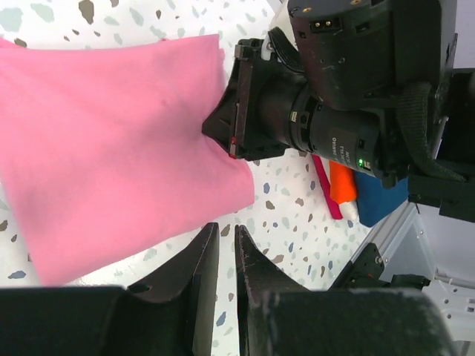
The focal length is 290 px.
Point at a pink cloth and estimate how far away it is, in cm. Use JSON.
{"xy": [111, 170], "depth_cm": 29.3}
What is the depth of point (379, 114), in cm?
15.6
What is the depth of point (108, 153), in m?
0.290
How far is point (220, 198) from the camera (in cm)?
36.8
